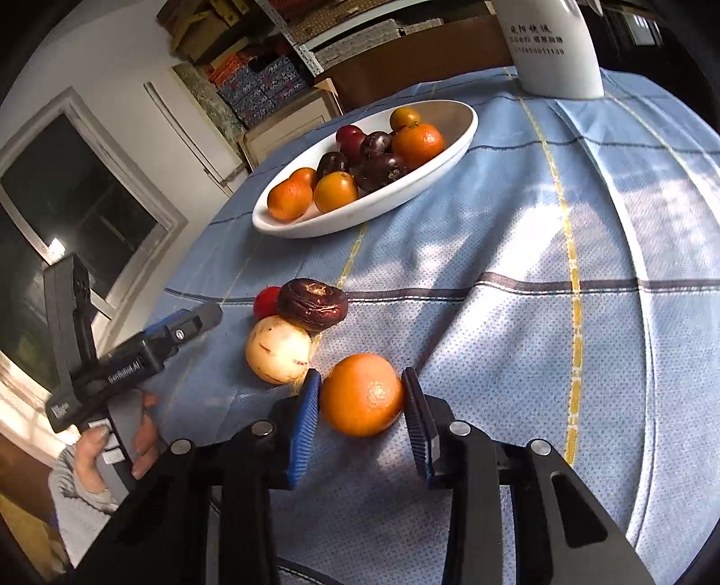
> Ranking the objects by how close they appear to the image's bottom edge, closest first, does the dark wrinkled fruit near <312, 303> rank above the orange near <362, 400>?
no
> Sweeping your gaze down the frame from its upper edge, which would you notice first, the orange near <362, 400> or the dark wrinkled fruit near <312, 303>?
the dark wrinkled fruit
